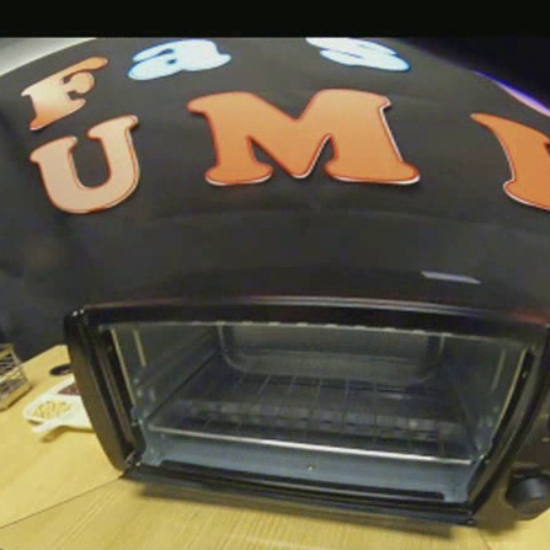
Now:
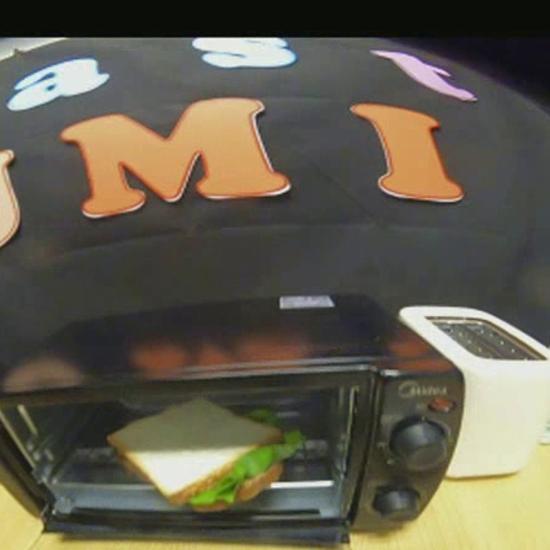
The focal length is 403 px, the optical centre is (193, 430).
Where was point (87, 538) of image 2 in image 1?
[172, 495]
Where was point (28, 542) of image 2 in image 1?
[98, 494]
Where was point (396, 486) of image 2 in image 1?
[538, 472]
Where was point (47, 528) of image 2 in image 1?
[127, 478]
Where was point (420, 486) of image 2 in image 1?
out of view
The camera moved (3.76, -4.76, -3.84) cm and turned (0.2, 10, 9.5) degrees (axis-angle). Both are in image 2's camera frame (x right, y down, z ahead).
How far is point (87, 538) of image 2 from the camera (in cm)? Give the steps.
In image 1: (172, 495)
Lens distortion: too large to triangulate
Estimated depth ≈ 38.6 cm
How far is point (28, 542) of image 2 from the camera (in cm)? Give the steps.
In image 1: (98, 494)
Lens distortion: too large to triangulate
Estimated depth ≈ 39.9 cm
